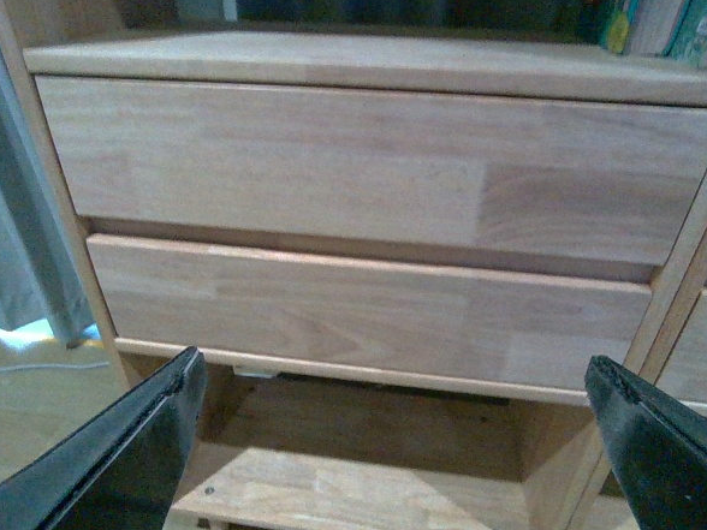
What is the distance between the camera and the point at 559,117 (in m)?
0.361

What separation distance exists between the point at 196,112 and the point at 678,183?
1.273 ft

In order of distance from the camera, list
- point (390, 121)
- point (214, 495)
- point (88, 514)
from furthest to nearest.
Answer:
point (214, 495), point (390, 121), point (88, 514)

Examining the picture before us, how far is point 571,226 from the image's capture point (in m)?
0.400

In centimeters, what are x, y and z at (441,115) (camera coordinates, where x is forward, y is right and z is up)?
(37.1, 6.8, 11.5)

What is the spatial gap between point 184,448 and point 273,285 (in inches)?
15.37

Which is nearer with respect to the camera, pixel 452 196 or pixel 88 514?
pixel 88 514

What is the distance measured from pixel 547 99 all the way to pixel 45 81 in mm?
414

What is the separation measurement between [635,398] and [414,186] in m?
0.326

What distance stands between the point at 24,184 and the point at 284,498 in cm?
78.2

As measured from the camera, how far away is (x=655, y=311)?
43.4 cm

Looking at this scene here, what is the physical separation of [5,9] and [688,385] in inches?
27.69

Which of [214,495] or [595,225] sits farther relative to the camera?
[214,495]

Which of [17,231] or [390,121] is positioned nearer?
[390,121]

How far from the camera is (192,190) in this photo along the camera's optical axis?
17.02 inches

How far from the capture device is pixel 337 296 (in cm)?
47.3

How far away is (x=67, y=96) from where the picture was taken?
0.408 meters

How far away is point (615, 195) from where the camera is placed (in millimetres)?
381

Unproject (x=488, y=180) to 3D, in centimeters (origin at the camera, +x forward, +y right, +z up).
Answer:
(38.8, 10.9, 6.8)

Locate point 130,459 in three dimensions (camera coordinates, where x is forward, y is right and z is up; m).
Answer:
(0.072, -0.034, -0.030)

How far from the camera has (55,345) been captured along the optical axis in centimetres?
117.2

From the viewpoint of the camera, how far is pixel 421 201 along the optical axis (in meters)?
0.406

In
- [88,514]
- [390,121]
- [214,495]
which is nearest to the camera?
[88,514]
